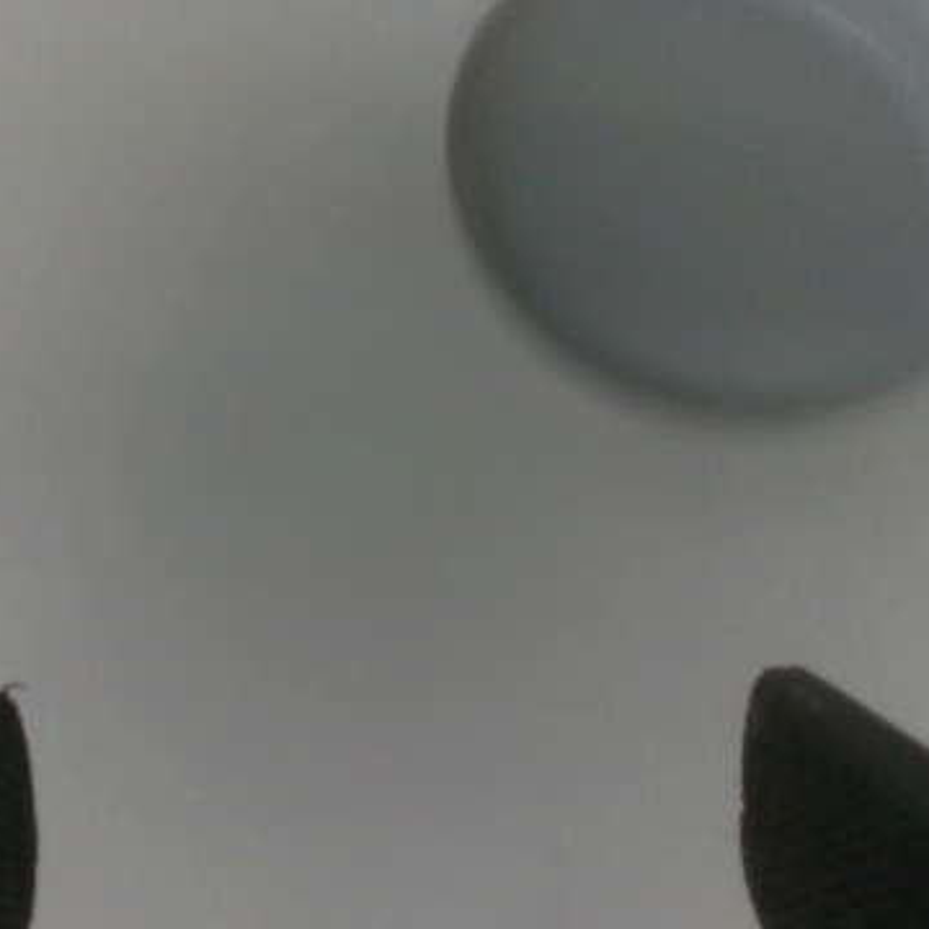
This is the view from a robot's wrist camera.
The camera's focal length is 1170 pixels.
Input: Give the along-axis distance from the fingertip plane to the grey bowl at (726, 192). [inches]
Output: 12.2
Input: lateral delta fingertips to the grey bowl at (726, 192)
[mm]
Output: 126 to the right
